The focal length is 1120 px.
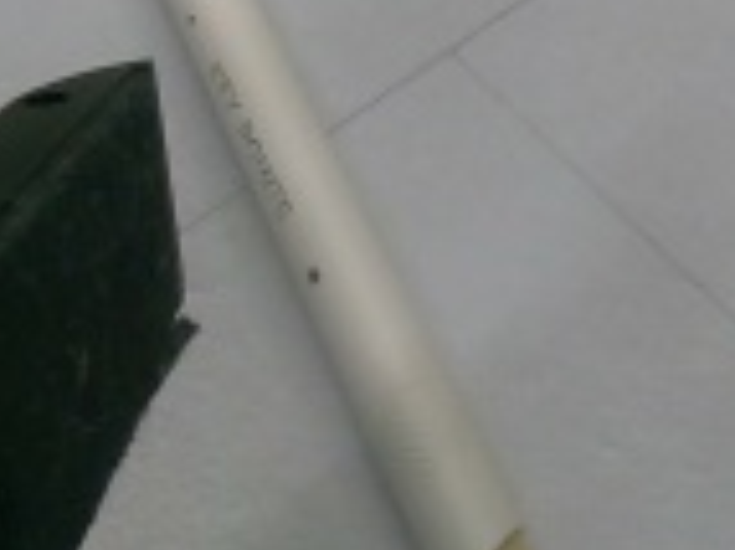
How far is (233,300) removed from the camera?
159 mm

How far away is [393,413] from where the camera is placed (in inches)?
5.71

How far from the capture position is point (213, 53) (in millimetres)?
169

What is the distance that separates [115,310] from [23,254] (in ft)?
0.054

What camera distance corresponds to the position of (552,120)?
0.170 m

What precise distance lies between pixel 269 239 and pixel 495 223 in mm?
33

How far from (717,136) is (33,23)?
0.110 m

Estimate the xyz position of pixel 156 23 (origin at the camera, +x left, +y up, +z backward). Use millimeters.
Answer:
(33, 41, -183)

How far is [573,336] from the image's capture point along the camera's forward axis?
0.154 metres

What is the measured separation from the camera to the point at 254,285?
0.525 feet

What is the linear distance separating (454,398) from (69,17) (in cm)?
9.0

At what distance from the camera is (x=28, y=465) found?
0.273 ft

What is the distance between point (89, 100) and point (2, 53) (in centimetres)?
9.1

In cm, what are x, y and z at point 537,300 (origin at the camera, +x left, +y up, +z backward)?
(-2.4, -0.4, -15.6)

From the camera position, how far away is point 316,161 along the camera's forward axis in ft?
0.519

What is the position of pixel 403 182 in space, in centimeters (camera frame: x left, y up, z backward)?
(-0.6, 1.4, -16.7)

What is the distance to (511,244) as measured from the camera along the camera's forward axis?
0.527ft

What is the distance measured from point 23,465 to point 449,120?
0.336 feet
